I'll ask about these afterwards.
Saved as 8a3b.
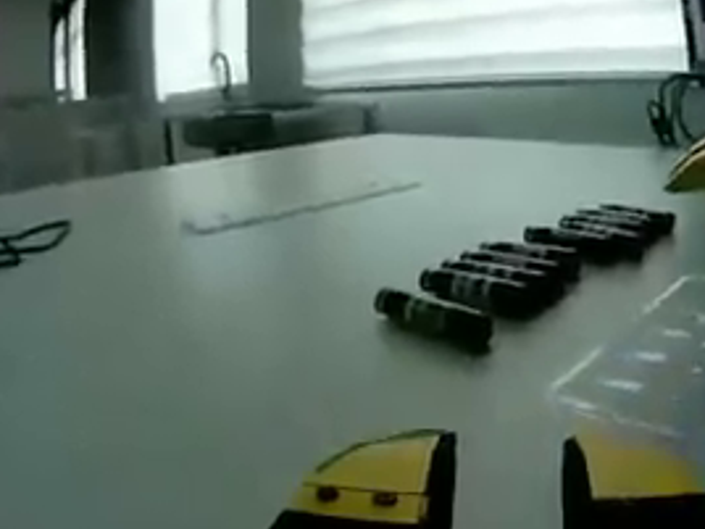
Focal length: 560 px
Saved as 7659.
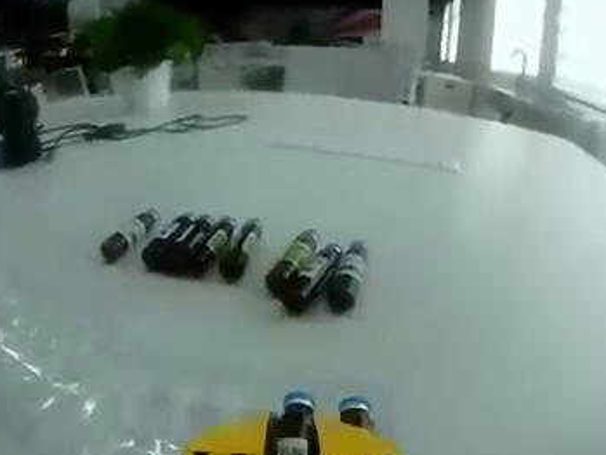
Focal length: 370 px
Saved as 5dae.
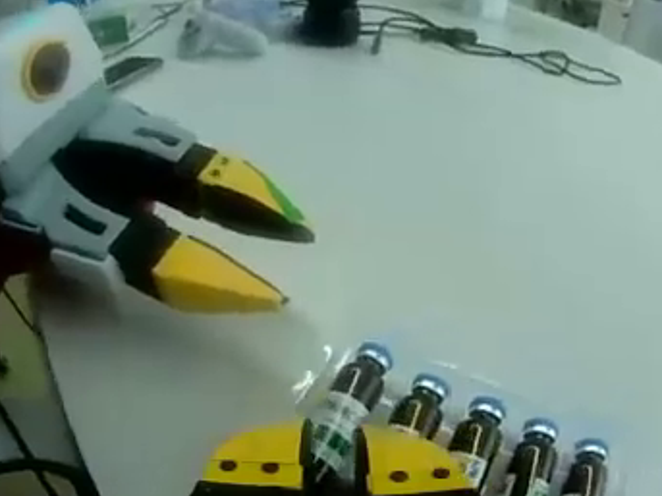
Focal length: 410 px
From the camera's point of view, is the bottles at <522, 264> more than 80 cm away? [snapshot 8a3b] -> nope
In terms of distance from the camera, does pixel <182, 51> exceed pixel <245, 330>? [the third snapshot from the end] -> yep
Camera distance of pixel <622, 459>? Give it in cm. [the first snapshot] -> I'd estimate 9.9 cm.
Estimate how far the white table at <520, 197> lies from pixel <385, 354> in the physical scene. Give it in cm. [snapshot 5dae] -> About 16.2 cm, straight-line.
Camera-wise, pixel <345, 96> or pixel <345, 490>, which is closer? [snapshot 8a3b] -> Looks like pixel <345, 490>.
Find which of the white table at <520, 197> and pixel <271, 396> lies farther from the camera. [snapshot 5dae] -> It's the white table at <520, 197>.
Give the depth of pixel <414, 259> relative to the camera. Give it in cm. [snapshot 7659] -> 29.1 cm or so.
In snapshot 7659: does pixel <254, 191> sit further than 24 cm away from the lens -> yep
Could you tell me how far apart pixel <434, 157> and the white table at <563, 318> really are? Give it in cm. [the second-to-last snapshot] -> About 39.0 cm apart.
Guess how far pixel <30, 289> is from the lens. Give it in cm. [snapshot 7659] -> I'd say 23.0 cm.
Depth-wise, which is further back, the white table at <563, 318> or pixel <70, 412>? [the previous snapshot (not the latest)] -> The white table at <563, 318> is the more distant one.
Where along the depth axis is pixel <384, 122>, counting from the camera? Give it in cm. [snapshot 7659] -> It's about 79.0 cm away.
